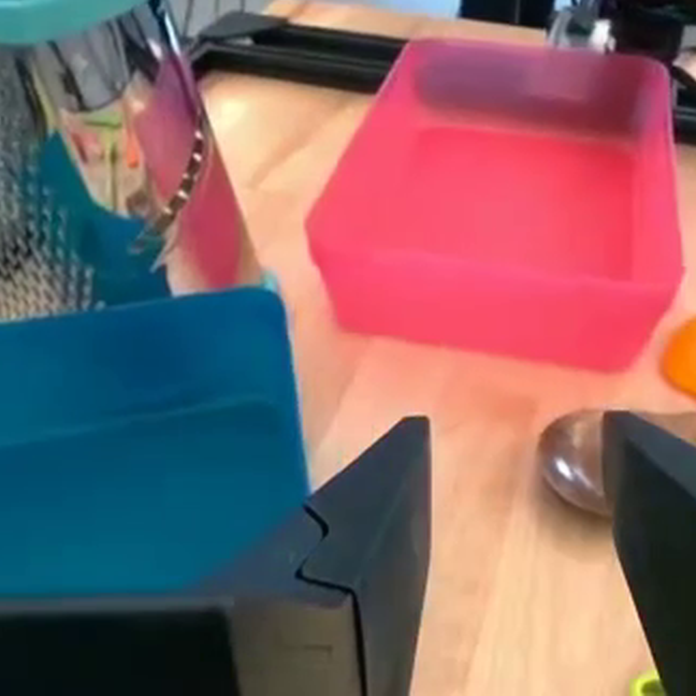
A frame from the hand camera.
**Question:** To push the grater out of the shot without it ever being centred, should the camera turn left or right?
**Answer:** right

**Question:** If one sentence says the grater is not left of centre and another says the grater is not right of centre, which sentence is wrong, the second or the first?
**Answer:** the first

